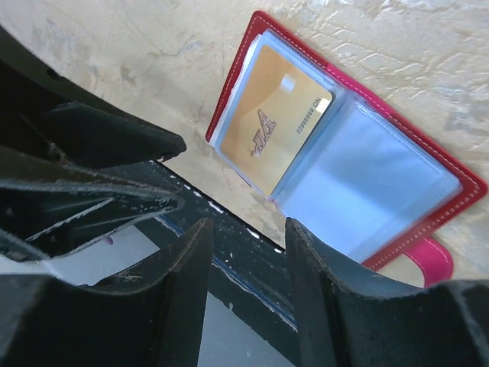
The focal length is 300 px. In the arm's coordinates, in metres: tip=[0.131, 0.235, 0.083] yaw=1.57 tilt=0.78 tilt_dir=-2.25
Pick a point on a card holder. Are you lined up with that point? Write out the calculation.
Card holder: pixel (325, 149)
Spot straight below the gripper: (305, 186)
Gap right in the picture ~ 0.011 m
Gap up in the picture ~ 0.027 m
Picture right, in the arm's axes = (cos(yaw), sin(yaw)) = (cos(1.57), sin(1.57)) = (0.001, 1.000)
Picture up, in the arm's axes = (-sin(yaw), cos(yaw)) = (-1.000, 0.001)
Move = gap right * picture right + gap up * picture up = 0.011 * (0.001, 1.000) + 0.027 * (-1.000, 0.001) = (-0.027, 0.011) m
Goal = tip + move = (0.131, 0.235) + (-0.027, 0.011) = (0.104, 0.246) m
Distance to move = sqrt((-0.027)**2 + 0.011**2) = 0.029 m
Lined up (within 0.02 m)? 0.029 >= 0.02, so no
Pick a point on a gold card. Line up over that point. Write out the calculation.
Gold card: pixel (283, 103)
Spot straight below the gripper: (305, 186)
Gap right in the picture ~ -0.019 m
Gap up in the picture ~ 0.050 m
Picture right, in the arm's axes = (cos(yaw), sin(yaw)) = (cos(1.57), sin(1.57)) = (0.001, 1.000)
Picture up, in the arm's axes = (-sin(yaw), cos(yaw)) = (-1.000, 0.001)
Move = gap right * picture right + gap up * picture up = -0.019 * (0.001, 1.000) + 0.050 * (-1.000, 0.001) = (-0.050, -0.019) m
Goal = tip + move = (0.131, 0.235) + (-0.050, -0.019) = (0.081, 0.216) m
Distance to move = sqrt((-0.050)**2 + (-0.019)**2) = 0.053 m
Lined up already (within 0.02 m)? 0.053 >= 0.02, so no
